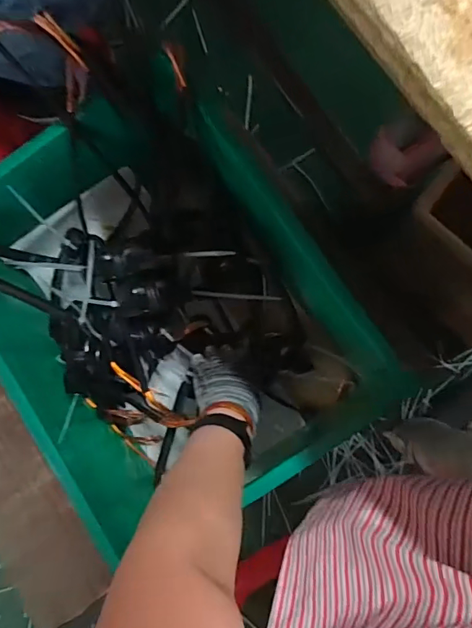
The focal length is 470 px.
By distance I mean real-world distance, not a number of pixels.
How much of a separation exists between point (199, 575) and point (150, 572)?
3.4 cm

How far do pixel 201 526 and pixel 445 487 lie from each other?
0.228 metres

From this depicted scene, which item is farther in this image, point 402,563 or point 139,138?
point 139,138

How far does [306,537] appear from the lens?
1.434 feet

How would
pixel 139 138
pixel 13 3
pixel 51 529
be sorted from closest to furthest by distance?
1. pixel 13 3
2. pixel 139 138
3. pixel 51 529

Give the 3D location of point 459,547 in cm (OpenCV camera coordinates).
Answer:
(17.9, 18.8, 36.8)

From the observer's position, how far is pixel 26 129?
0.854 m

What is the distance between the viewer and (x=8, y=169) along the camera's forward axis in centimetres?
61.3

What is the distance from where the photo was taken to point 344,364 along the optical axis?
70.7 cm

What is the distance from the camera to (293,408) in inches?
28.76

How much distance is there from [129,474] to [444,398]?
731 millimetres

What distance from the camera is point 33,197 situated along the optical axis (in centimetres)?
64.8

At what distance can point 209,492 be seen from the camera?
0.356 meters

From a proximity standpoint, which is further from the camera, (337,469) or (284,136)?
(284,136)

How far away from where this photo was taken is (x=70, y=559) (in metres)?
0.831

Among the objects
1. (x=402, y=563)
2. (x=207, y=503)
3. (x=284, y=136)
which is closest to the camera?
(x=207, y=503)

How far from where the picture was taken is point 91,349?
663 mm

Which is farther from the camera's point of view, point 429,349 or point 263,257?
point 429,349

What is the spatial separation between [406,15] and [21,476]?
2.707 feet

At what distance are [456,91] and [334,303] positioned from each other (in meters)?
0.535

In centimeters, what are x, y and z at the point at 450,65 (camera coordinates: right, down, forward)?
(8.4, -9.8, 19.8)

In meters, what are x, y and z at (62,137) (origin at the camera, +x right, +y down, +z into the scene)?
(-0.236, -0.237, 0.642)

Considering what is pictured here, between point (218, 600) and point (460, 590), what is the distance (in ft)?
0.623
